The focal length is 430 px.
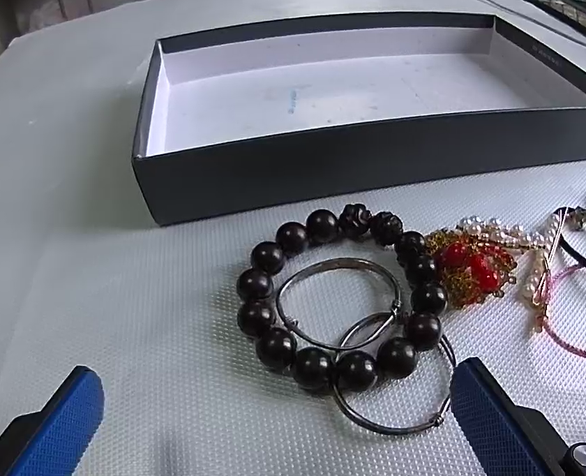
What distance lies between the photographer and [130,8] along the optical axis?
534 millimetres

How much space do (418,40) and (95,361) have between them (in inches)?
13.30

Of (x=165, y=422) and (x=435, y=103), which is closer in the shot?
(x=165, y=422)

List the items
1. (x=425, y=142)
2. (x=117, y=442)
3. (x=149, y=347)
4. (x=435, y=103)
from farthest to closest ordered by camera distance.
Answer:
(x=435, y=103) → (x=425, y=142) → (x=149, y=347) → (x=117, y=442)

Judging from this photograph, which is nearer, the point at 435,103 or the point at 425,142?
the point at 425,142

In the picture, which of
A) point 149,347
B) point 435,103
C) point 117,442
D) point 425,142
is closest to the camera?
point 117,442

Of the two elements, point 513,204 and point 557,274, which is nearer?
point 557,274

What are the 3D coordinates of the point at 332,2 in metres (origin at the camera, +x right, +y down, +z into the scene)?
(0.051, -0.290, 0.472)

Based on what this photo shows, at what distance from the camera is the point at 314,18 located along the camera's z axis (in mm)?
305

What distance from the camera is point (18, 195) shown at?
9.29 inches

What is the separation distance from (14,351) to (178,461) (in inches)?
3.71

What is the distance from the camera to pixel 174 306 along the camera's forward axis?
0.173 metres

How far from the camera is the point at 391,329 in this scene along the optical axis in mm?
159

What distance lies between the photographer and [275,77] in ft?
1.020

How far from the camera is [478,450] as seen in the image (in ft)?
0.292

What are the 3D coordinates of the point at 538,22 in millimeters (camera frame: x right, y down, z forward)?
(320, -279, 440)

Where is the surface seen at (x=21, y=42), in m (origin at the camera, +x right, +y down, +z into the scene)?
(-0.407, -0.301, 0.508)

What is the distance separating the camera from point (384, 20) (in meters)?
0.315

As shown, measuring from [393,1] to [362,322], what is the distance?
465 millimetres

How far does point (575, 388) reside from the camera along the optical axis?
0.134 m

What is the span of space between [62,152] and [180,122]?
8.8 centimetres

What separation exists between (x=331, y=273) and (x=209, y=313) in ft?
0.175

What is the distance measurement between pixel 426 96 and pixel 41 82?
37.0 centimetres
